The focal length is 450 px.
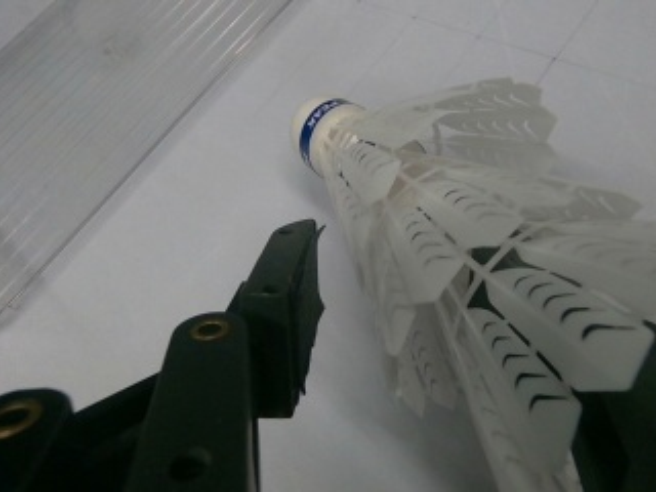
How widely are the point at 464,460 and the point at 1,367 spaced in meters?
0.166

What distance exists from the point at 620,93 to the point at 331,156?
9.8cm

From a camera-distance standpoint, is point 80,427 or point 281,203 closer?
point 80,427

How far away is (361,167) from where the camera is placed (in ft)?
0.336

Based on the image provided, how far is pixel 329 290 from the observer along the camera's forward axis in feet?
0.465

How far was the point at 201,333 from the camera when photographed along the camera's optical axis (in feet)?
0.239

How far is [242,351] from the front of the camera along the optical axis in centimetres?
6.7

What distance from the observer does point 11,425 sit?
2.31 inches

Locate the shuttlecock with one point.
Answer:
[460, 247]

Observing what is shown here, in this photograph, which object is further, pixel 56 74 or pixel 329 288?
pixel 56 74

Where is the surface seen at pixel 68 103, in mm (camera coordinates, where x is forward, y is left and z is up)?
(226, 126, 70)

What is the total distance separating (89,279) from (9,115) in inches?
4.86

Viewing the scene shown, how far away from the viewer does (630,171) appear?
0.126 metres

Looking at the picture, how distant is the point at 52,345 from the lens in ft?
0.551

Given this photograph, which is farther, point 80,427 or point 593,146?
point 593,146

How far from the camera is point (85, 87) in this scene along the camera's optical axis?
227 millimetres

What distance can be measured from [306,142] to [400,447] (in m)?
0.093

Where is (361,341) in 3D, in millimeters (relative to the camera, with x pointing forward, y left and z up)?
(132, -10, -28)
